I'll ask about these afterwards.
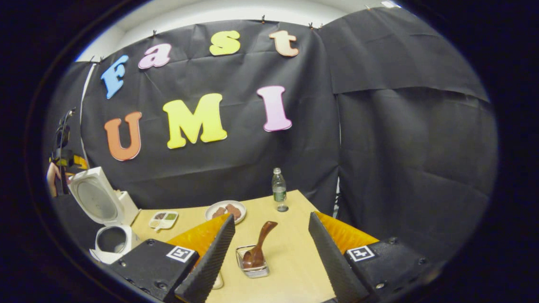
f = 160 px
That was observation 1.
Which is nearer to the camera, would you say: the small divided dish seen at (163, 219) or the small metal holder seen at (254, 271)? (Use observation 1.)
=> small metal holder
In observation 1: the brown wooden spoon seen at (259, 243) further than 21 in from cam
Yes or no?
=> No
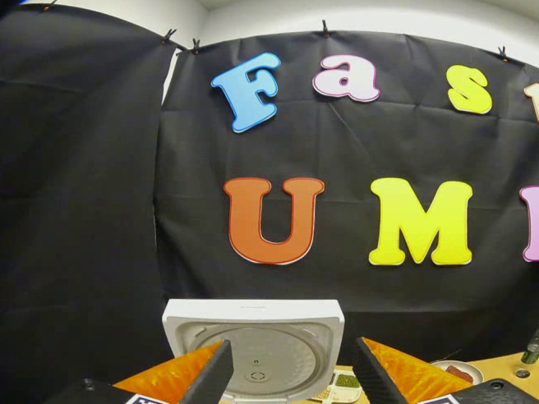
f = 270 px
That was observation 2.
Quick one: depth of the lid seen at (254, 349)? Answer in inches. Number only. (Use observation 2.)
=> 11.5
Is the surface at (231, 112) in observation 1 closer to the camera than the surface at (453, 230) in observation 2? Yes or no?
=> No
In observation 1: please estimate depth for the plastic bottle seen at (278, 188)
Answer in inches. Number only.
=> 25.2
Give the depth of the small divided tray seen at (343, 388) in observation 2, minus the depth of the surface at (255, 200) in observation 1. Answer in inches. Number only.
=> -12.2
